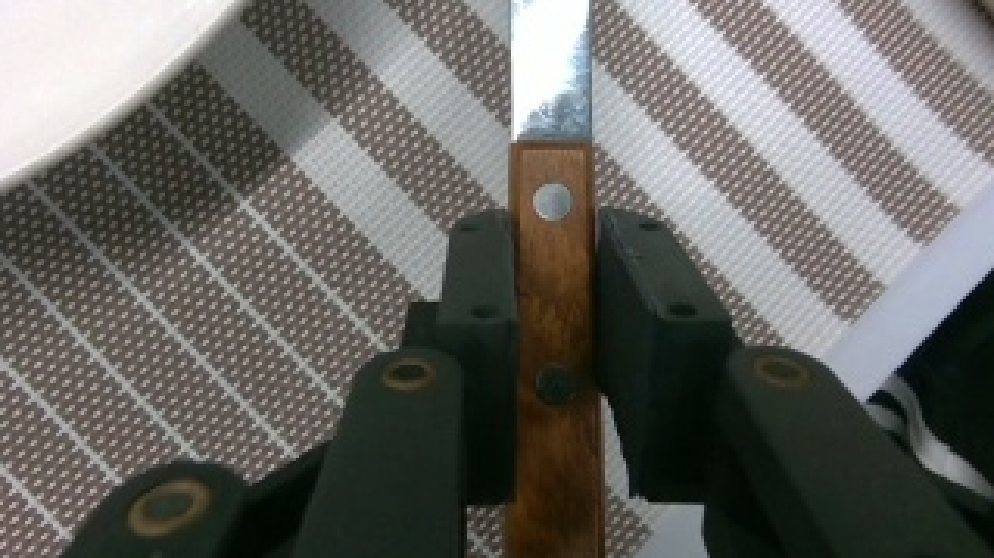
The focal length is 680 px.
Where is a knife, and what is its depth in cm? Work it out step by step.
Location: (556, 512)
Opposite edges: (515, 218), (593, 218)
Apparent size = 593 − 515 = 78 px
True size ≈ 1.1 cm
Depth = focal length × true size ÷ apparent size = 680 × 1.1 ÷ 78 = 9.6 cm
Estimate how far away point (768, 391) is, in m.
0.066
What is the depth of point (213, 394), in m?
0.131
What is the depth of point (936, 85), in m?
0.143
